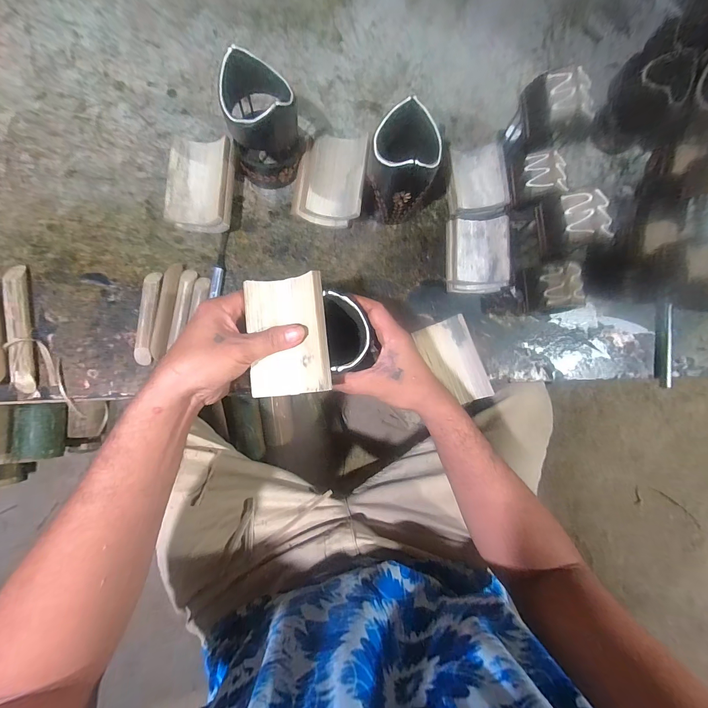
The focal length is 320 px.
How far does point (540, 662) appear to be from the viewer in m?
0.225

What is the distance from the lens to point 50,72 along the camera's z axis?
1.433 feet

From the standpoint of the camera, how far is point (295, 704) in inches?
8.33

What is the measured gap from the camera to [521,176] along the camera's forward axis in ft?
1.374

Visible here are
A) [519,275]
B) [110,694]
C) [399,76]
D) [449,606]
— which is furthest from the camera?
[110,694]

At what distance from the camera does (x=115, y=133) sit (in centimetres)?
43.7

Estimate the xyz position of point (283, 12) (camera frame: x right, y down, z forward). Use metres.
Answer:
(-0.103, -0.499, 0.465)

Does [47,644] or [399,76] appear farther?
[399,76]

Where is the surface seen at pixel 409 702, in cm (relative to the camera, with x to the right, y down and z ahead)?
(3.8, 23.8, 21.7)

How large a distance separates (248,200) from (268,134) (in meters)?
0.087

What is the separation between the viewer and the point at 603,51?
1.645 ft

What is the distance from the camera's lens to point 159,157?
0.440 metres

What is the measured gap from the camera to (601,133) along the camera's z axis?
1.562ft

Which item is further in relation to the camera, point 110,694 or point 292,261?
point 110,694

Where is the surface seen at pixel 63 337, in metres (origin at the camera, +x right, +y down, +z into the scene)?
(-0.363, -0.020, 0.398)

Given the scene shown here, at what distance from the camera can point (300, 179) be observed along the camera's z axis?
421 millimetres

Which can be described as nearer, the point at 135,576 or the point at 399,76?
the point at 135,576

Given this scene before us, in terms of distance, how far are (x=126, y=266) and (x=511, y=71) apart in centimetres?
62.5

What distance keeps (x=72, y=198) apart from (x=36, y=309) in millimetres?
151

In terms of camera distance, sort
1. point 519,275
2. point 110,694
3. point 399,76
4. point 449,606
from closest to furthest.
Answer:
point 449,606 → point 519,275 → point 399,76 → point 110,694

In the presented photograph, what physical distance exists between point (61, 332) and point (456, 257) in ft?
1.672

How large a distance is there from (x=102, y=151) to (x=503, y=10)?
623 mm

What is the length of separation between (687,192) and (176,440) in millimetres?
689
